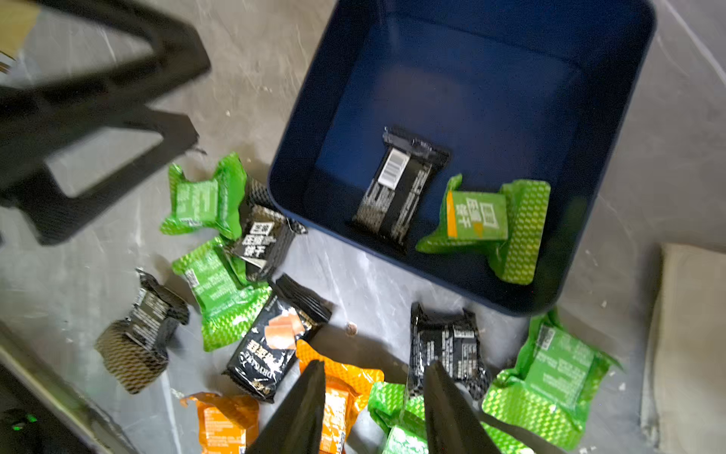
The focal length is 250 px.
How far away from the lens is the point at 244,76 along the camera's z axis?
0.240 metres

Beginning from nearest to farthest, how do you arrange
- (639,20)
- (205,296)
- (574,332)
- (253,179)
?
(639,20), (574,332), (205,296), (253,179)

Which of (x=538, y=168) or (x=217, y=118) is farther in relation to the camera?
(x=217, y=118)

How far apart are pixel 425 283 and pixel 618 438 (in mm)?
159

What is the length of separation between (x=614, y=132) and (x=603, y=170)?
2.1 centimetres

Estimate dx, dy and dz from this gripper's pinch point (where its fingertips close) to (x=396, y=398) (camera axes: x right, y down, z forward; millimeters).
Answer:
(19, 62, 86)

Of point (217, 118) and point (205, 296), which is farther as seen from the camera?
point (217, 118)

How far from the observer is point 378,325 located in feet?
0.664

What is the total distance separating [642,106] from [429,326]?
219 mm

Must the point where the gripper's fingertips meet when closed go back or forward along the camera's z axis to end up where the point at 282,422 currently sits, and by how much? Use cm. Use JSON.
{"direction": "back", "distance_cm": 2.9}

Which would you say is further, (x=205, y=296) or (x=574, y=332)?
(x=205, y=296)

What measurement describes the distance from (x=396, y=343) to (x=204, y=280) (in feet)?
0.535

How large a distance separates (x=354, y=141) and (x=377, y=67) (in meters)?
0.063

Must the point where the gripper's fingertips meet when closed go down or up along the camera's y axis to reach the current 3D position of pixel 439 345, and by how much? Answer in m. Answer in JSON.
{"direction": "down", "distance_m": 0.025}

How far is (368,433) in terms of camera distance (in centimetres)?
19.6

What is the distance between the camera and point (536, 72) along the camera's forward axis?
0.654 ft

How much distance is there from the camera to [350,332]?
205 mm

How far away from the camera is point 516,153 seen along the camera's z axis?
19.7cm

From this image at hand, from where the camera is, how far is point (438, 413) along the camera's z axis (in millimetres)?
70

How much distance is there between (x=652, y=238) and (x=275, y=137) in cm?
30.1

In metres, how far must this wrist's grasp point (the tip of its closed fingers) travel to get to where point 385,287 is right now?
0.110

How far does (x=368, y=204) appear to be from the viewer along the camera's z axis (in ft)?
0.639

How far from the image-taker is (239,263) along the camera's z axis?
209mm

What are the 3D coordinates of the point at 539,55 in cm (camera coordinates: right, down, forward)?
(13.3, -12.7, 20.0)

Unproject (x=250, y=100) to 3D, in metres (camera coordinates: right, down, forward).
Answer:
(-0.110, -0.111, 0.237)

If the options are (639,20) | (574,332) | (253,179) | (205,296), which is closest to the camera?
(639,20)

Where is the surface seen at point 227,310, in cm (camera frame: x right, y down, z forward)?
(-11.8, 6.3, 21.1)
